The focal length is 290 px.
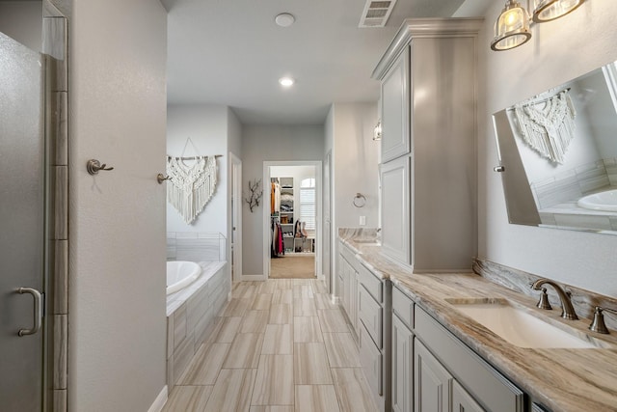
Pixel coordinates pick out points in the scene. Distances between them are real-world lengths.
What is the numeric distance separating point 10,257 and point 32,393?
52 centimetres

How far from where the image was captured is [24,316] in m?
1.02

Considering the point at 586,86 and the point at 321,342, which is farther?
the point at 321,342

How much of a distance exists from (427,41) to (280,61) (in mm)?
1404

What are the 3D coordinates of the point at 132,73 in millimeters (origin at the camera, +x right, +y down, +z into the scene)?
(-957, -718, 1571)

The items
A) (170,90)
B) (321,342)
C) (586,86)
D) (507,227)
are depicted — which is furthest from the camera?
(170,90)

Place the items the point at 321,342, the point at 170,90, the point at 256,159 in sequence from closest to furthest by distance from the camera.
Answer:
the point at 321,342 → the point at 170,90 → the point at 256,159

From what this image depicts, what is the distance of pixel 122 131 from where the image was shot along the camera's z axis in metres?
1.48

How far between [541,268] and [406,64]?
4.63ft

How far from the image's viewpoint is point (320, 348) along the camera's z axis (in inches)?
106

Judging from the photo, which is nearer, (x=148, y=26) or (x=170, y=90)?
(x=148, y=26)

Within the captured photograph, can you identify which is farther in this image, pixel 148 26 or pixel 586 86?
pixel 148 26

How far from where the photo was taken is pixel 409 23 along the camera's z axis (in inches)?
70.4

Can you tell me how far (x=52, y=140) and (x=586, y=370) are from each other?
192 cm

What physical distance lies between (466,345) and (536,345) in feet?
1.30

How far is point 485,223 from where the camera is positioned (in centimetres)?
179

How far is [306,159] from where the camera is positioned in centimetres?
499

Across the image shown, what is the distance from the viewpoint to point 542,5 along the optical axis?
105 cm

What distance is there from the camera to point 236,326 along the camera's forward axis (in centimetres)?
319

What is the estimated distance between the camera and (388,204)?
226 cm

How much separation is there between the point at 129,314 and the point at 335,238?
270 centimetres

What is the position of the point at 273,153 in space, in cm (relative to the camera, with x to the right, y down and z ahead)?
(-61, -91, 502)

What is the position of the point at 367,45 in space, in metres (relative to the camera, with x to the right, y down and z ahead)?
(0.51, -1.37, 2.47)
